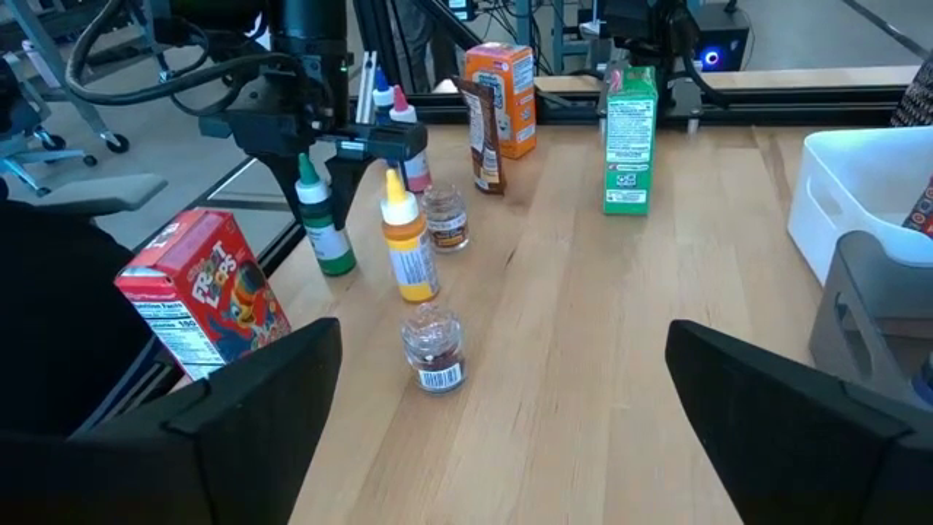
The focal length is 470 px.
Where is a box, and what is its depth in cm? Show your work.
Position in the image: (193, 283)
Edges: (147, 320), (256, 261)
Size in the image = √((256 − 147)² + (320 − 261)²) = 124 px
Actual size ≈ 8.0 cm
Distance = focal length × actual size ÷ size in the image = 470 × 8.0 ÷ 124 = 30.3 cm
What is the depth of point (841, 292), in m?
0.274
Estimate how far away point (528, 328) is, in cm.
36.9
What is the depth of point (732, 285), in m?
0.377
